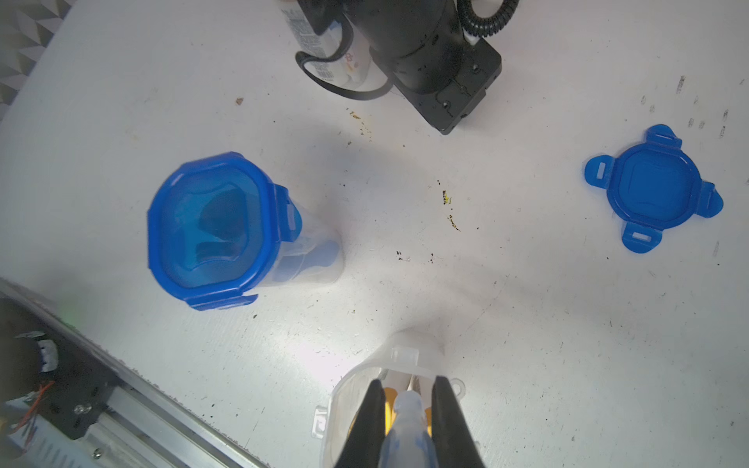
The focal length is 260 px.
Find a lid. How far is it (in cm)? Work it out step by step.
Position in the image: (656, 189)
Opposite edges: (613, 209), (694, 164)
Apparent size = sqrt((694 - 613)**2 + (209 - 164)**2) = 93 px
Physical size ~ 9.5 cm
Distance from the camera = focal length * physical size / apparent size = 260 * 9.5 / 93 = 26.6 cm
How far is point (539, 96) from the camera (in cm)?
30.3
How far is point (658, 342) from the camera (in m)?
0.254
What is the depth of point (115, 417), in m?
0.289
